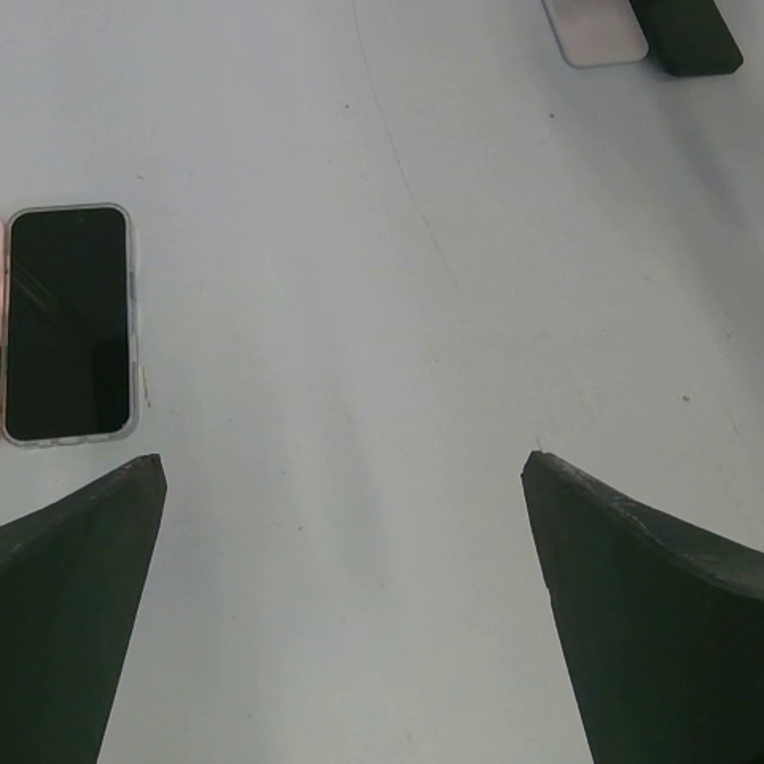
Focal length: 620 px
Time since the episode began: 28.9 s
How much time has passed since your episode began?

28.9 seconds have passed since the episode began.

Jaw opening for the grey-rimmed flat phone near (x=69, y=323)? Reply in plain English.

Best guess: 7.1 centimeters.

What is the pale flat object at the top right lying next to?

It is next to a dark, flat object with rounded corners.

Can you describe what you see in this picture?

A phone with a dark screen and a clear case lies on a scuffed white surface, with a pale flat object and a dark one at the top right and two dark gripper fingers at the bottom.

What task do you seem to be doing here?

Possibly picking up or arranging phones

